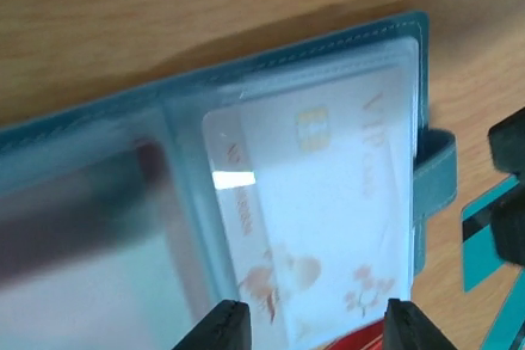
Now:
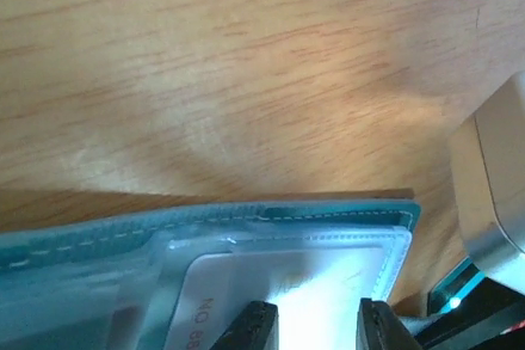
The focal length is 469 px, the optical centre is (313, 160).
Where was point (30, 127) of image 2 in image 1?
out of view
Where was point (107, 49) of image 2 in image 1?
out of view
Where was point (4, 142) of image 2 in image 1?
out of view
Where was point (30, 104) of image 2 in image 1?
out of view
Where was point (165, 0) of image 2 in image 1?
out of view
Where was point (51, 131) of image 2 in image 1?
out of view
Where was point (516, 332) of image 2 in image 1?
out of view
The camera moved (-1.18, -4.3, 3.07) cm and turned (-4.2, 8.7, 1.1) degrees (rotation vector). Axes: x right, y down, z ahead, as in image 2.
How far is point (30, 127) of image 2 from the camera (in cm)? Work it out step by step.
Same point in image 1: out of view, so can't triangulate
Depth ~ 6.0 cm
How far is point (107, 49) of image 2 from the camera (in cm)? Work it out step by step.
Same point in image 1: out of view, so can't triangulate
Depth ~ 6.2 cm
